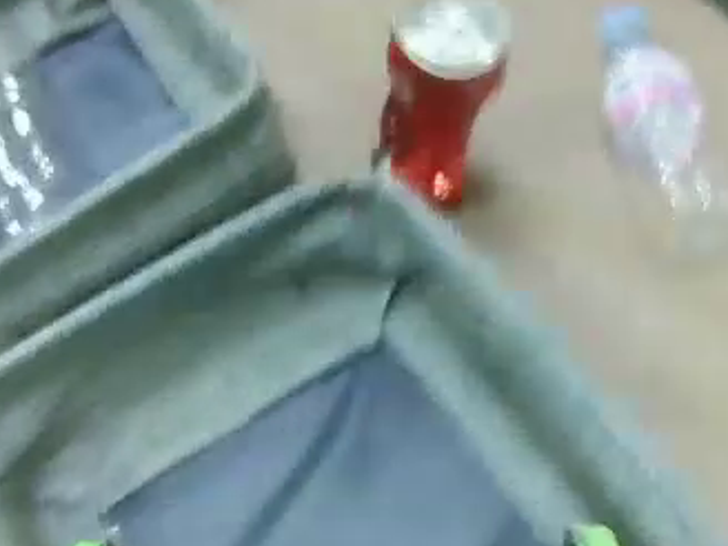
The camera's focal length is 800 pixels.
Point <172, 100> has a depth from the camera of 50 cm.
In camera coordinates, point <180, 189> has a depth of 37 cm.
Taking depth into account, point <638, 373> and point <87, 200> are 26 cm apart.
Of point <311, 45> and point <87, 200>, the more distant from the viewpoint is point <311, 45>.
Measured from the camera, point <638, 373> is 36 cm away.
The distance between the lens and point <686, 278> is 39 cm.
